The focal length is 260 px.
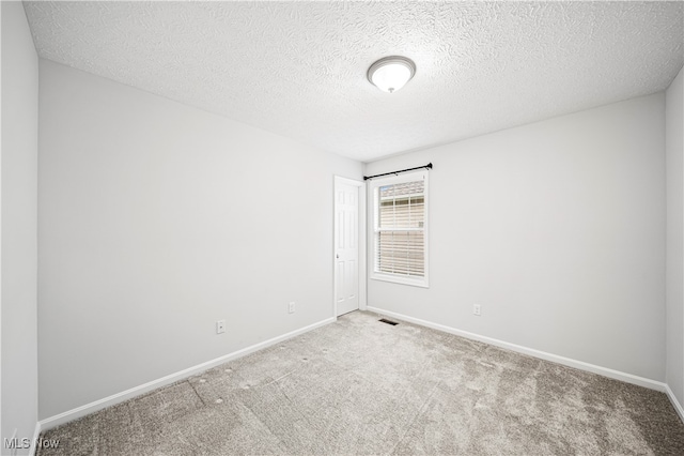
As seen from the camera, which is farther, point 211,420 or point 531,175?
point 531,175

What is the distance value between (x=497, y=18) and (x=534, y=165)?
1.90 metres

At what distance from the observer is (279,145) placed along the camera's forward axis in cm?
322

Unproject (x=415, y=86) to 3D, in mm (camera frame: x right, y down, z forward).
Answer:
(599, -1159, 2162)

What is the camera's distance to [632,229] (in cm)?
235

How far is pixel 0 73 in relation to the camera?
114 cm

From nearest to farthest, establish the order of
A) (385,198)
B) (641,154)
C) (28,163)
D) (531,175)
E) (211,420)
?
(28,163), (211,420), (641,154), (531,175), (385,198)

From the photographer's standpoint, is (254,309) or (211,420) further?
(254,309)

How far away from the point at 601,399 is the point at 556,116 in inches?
102

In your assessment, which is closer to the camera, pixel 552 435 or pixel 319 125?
pixel 552 435

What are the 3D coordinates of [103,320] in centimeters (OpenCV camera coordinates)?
(-182, 70, 201)

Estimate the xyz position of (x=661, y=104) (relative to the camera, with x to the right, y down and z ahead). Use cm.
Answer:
(270, -104, 223)

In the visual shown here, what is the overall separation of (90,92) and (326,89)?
70.0 inches

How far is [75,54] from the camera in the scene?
5.81 feet

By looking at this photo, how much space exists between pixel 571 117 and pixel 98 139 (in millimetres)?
4204

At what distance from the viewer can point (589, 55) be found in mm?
1767

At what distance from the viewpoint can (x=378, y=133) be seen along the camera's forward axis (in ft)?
10.5

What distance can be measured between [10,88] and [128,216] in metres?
1.05

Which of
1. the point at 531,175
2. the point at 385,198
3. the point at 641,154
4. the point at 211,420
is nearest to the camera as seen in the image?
the point at 211,420

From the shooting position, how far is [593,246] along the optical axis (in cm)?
252

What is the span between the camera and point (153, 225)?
7.39 ft

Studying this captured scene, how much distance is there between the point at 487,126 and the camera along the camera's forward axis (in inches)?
118

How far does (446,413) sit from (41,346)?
9.32 feet
